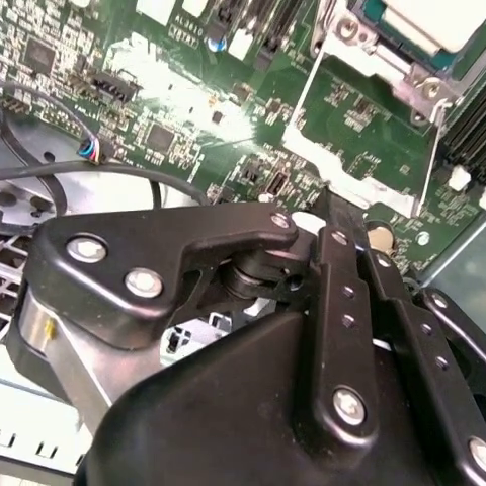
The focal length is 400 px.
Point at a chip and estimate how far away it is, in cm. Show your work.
Location: (38, 55)
Edges: (34, 71), (43, 44)
Size in the image = sqrt((43 - 34)^2 + (71 - 44)^2) = 28 px
Actual size: about 1.3 cm
Depth = focal length * actual size / size in the image = 400 * 1.3 / 28 = 18.6 cm
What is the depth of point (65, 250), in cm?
6.7
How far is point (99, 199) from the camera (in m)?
0.225
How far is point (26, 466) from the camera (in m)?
0.192
